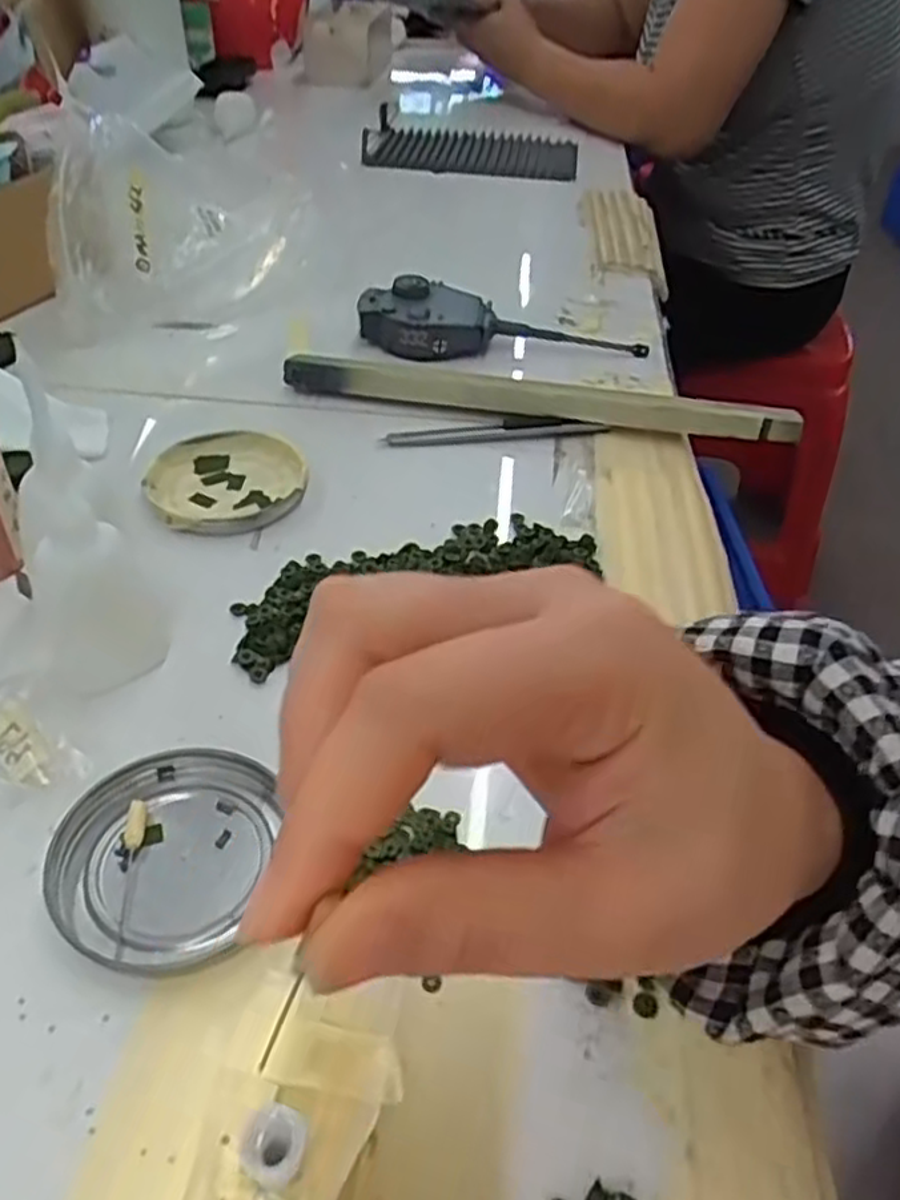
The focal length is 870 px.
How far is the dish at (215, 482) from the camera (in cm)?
44.6
